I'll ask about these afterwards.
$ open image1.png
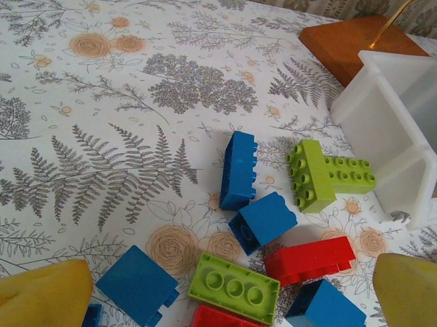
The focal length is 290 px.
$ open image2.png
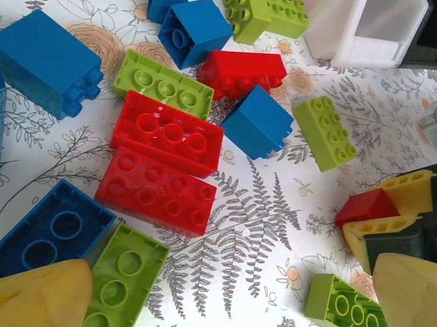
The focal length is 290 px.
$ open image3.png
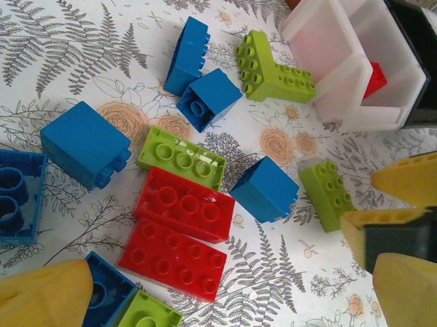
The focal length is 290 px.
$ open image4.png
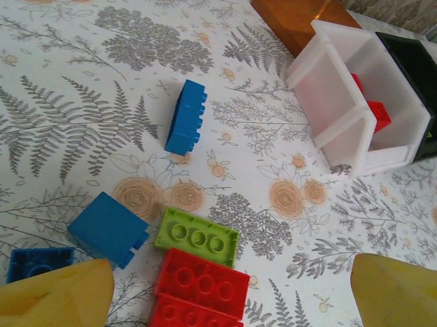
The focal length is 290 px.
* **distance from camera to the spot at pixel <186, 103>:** 0.25 meters
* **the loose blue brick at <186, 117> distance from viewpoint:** 0.25 meters
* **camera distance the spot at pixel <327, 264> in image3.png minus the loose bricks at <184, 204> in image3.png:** 0.06 meters
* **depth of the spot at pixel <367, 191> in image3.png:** 0.32 meters
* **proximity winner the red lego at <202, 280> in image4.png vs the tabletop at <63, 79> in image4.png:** the red lego
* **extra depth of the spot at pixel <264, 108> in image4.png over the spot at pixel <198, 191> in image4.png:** 0.09 meters
